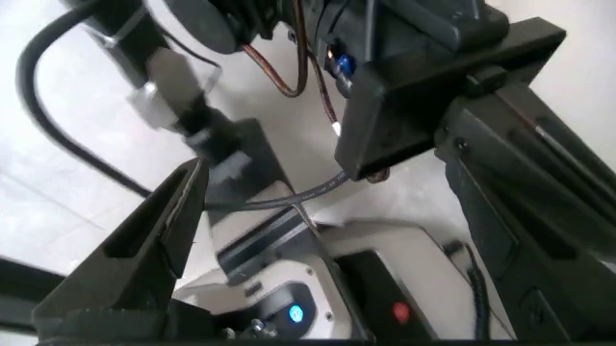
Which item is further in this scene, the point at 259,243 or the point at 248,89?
the point at 248,89

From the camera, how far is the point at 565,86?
0.567 m

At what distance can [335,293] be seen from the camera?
0.353 metres

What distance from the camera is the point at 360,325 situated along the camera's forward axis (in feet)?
1.101

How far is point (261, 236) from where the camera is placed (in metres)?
0.425

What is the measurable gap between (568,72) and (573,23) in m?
0.088

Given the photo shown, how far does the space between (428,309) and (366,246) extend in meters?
0.154

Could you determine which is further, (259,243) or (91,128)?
(91,128)

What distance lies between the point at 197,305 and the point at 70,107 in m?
0.458

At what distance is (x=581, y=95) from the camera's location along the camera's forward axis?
54.6 centimetres

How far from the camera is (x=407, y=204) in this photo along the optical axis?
62.9 centimetres

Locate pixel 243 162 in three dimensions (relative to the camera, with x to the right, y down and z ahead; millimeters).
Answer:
(-97, -13, 483)

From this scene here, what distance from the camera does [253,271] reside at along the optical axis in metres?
0.421

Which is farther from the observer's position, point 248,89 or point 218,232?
point 248,89

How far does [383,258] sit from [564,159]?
0.479m

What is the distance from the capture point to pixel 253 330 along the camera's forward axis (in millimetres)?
368

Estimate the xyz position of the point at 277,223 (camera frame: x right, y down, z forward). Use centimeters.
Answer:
(-3.8, 7.0, 42.2)

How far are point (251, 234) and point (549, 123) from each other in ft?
1.174

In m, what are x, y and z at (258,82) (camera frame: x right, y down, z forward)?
(-0.106, -0.199, 0.702)

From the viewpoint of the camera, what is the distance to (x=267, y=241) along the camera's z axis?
425mm

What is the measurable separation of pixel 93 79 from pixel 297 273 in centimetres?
51.1
